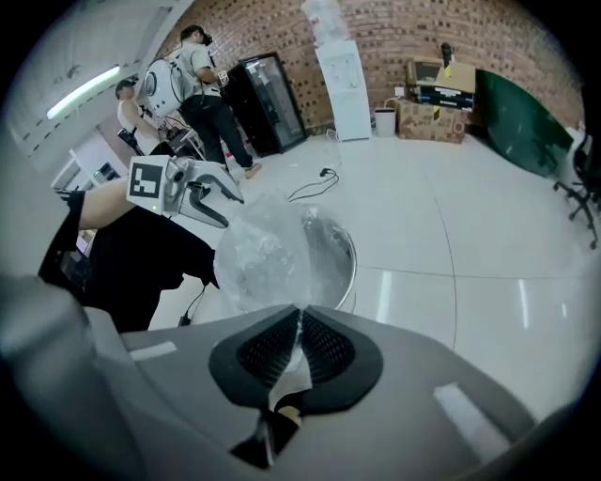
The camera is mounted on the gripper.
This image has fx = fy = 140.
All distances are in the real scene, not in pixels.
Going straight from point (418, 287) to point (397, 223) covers 280 millimeters.
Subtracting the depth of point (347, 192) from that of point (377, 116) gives 181 millimeters.
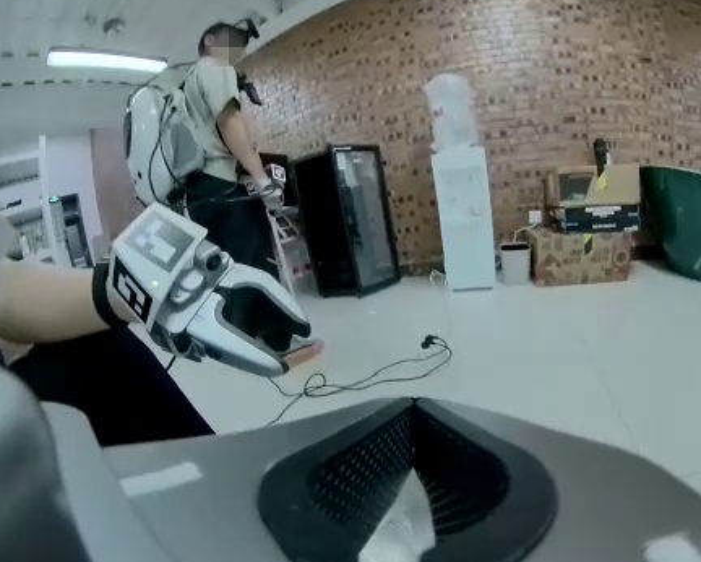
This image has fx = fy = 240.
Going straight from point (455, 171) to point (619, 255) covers 1136 millimeters.
